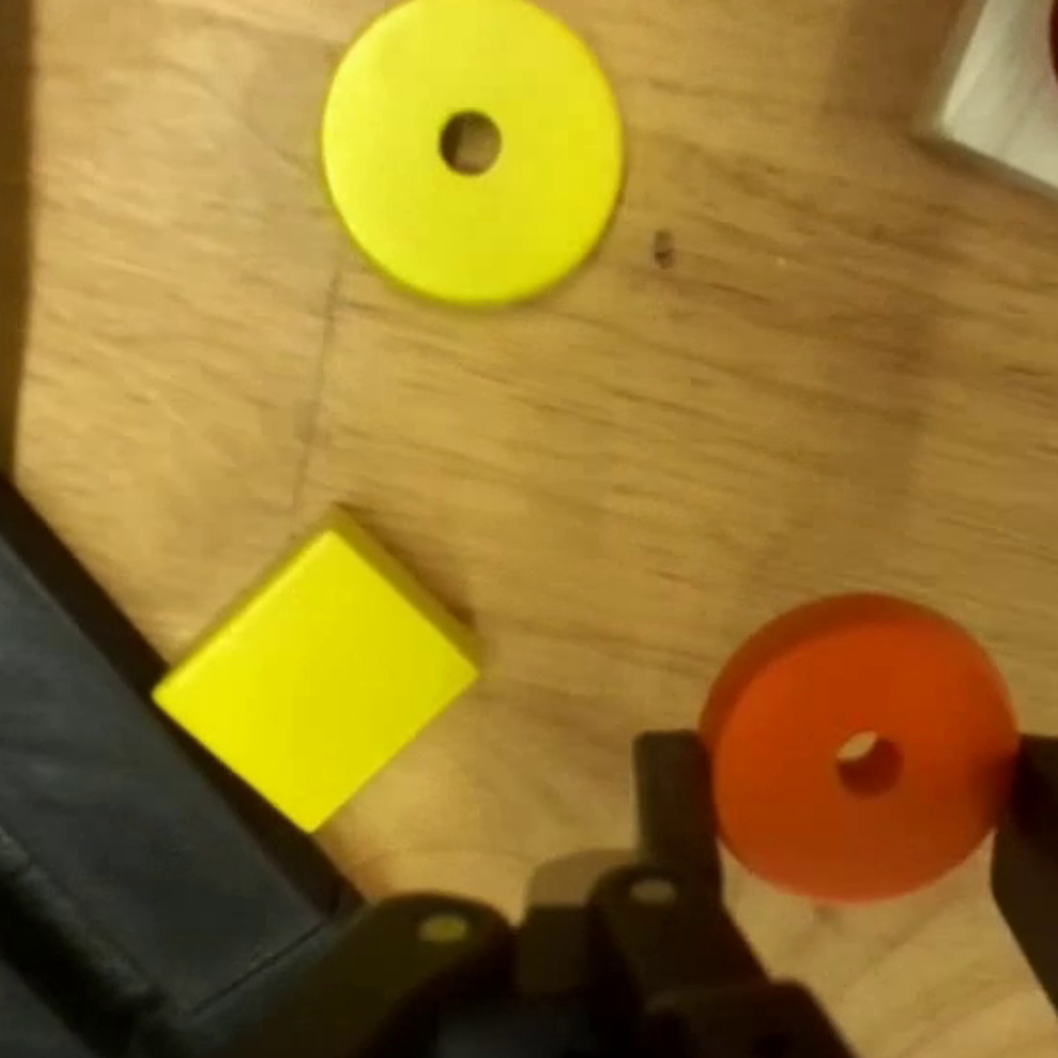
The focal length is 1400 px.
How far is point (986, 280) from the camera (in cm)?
18.9
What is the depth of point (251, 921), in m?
0.194
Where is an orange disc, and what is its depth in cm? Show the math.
Location: (858, 718)
Edge pixels: (832, 599), (891, 896)
Span in the image = sqrt((891 - 832)^2 + (896 - 599)^2) = 303 px
True span: about 3.7 cm
Depth = focal length * true span / span in the image = 1400 * 3.7 / 303 = 17.1 cm
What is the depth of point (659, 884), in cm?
12.7
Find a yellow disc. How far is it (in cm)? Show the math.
Location: (467, 64)
Edge pixels: (322, 147), (620, 147)
Span in the image = 620 - 322 = 298 px
True span: about 3.6 cm
Depth = focal length * true span / span in the image = 1400 * 3.6 / 298 = 16.9 cm
